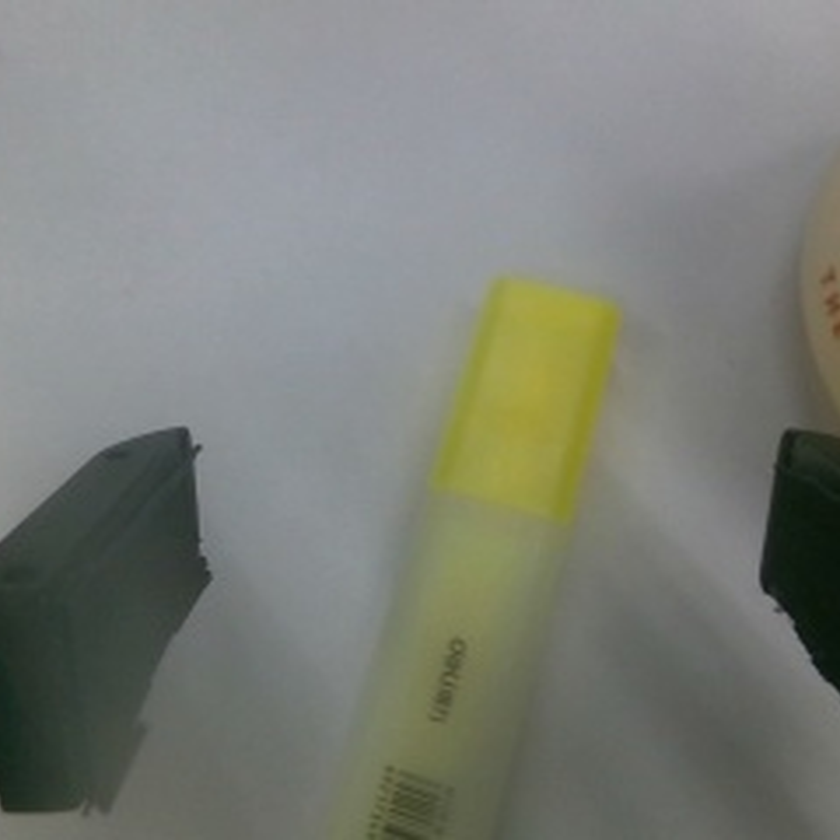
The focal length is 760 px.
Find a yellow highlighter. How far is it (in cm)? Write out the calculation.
Position in the image: (495, 526)
Edges: (411, 553), (553, 591)
Apparent size = √((553 - 411)² + (591 - 553)²) = 147 px
Real size ≈ 2.3 cm
Depth = focal length × real size / apparent size = 760 × 2.3 / 147 = 11.9 cm
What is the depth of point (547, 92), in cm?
16.0
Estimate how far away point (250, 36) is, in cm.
16.8
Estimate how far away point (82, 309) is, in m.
0.152
